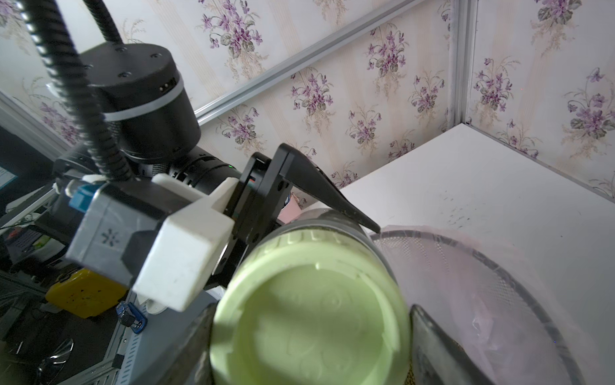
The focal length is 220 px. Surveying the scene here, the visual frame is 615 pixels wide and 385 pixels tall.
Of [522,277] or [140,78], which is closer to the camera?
[140,78]

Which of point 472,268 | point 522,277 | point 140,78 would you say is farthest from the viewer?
point 472,268

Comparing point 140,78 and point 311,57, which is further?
point 311,57

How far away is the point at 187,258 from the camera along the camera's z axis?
8.4cm

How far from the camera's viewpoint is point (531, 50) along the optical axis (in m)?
0.484

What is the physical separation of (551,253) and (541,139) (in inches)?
11.44

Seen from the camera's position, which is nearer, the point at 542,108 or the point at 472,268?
the point at 472,268

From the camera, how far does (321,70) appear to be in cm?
58.6

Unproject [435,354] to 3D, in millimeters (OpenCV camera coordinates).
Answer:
(37, 44, 64)

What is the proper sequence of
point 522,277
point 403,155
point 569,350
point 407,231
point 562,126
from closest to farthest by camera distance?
point 569,350 → point 522,277 → point 407,231 → point 562,126 → point 403,155

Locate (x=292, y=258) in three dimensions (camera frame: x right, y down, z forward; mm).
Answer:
(-5, 20, 74)

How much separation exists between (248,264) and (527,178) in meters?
0.718

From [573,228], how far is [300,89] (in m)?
0.660

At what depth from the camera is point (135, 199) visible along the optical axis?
84 mm

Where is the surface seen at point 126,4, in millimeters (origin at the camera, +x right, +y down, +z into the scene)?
(-353, -340, 441)

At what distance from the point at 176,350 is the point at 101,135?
0.078 m

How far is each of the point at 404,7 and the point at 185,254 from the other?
66.9cm

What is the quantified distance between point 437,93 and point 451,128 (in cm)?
14.9

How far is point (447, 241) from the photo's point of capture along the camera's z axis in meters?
0.246

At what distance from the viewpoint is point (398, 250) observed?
0.284 metres

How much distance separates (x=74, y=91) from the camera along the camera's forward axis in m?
0.078

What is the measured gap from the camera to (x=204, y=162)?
192mm

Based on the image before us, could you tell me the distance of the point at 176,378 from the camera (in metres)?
0.062
